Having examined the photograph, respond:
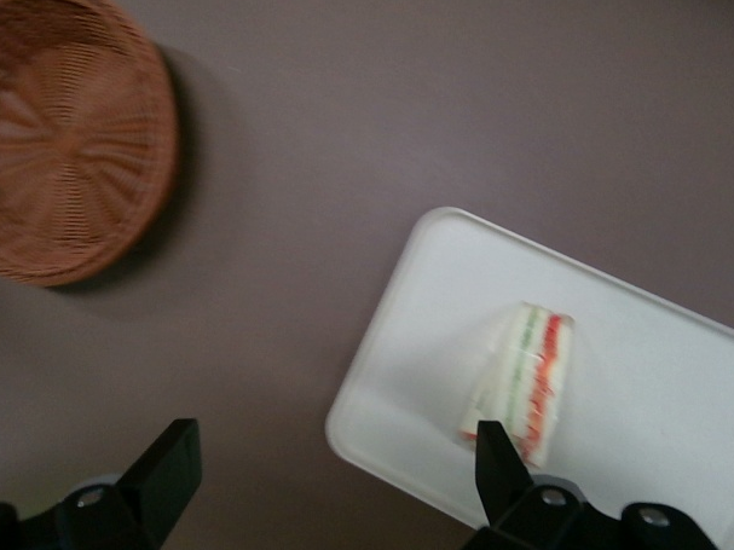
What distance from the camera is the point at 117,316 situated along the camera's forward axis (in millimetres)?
511

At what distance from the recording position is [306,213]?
46.9 cm

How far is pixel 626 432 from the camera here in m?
0.411

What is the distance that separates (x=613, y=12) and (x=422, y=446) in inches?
17.06

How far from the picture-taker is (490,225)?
43.1 cm

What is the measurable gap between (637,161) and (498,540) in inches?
16.47

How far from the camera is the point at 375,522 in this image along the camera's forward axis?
46.2cm

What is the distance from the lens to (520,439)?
1.176 feet

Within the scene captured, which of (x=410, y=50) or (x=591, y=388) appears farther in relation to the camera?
(x=410, y=50)

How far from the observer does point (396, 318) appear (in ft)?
1.482

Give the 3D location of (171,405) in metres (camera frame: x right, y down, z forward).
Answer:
(-0.209, 0.139, 0.502)

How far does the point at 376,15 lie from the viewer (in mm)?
452

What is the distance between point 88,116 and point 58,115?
0.038 m

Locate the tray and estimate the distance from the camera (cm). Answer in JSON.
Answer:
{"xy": [664, 403], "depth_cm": 40.5}

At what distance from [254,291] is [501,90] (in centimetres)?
30.9

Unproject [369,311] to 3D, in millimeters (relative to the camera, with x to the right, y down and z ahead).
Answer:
(3, 35, 459)

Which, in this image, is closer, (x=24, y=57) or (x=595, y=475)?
(x=595, y=475)
